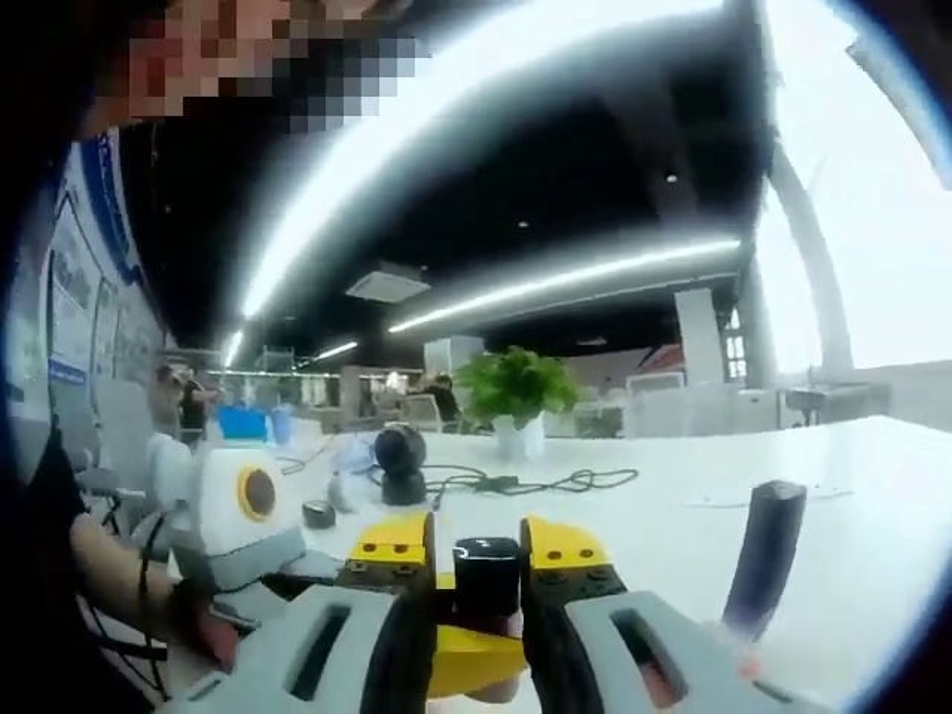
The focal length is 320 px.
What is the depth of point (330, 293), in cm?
403.5
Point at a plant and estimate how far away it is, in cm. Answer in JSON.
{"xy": [513, 383], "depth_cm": 83.0}
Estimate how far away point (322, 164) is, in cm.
184.3
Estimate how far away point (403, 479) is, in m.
0.52
